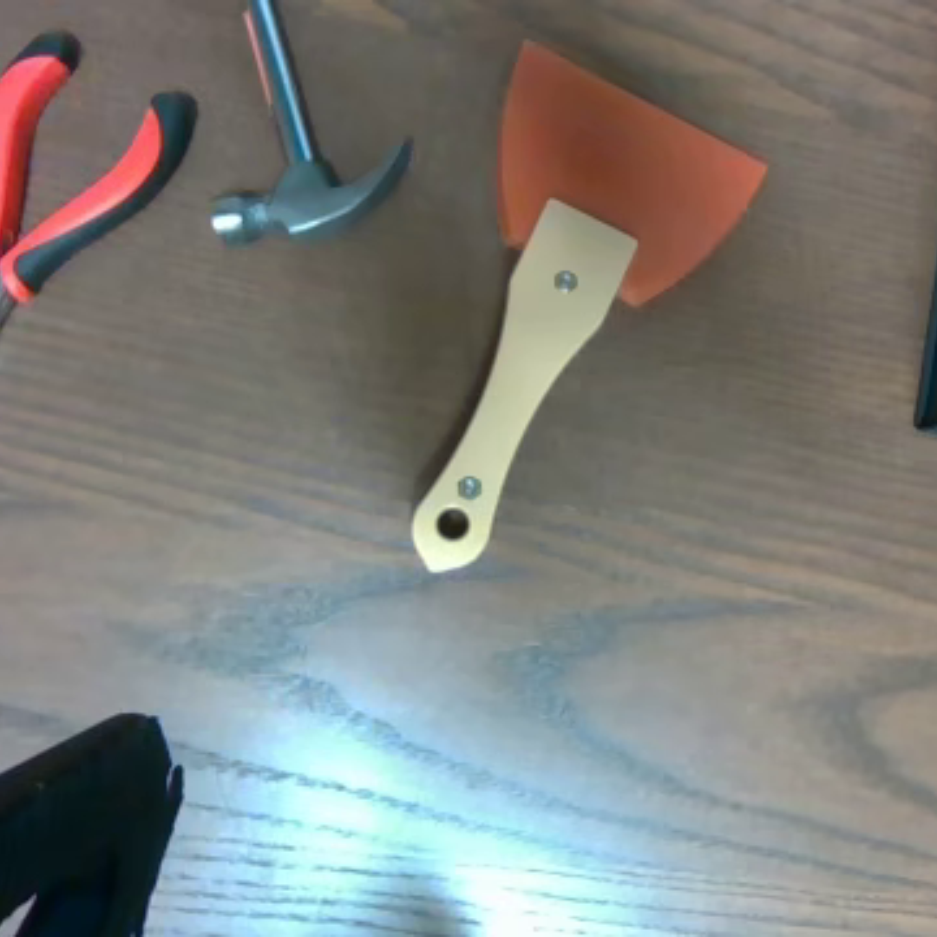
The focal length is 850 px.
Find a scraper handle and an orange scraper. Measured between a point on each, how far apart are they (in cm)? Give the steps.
Scraper handle: at (576, 256), depth: about 28.1 cm
Orange scraper: at (628, 191), depth: about 29.3 cm
Gap across the image: about 3.1 cm
Depth gap = 29.3 - 28.1 = 1.2 cm
Distance = sqrt(gap across the image^2 + depth gap^2) = sqrt(3.1^2 + 1.2^2) = 3.3 cm
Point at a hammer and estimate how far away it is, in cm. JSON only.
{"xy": [311, 206], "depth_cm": 27.3}
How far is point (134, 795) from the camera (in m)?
0.088
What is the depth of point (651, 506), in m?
0.296
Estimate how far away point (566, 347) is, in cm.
28.0
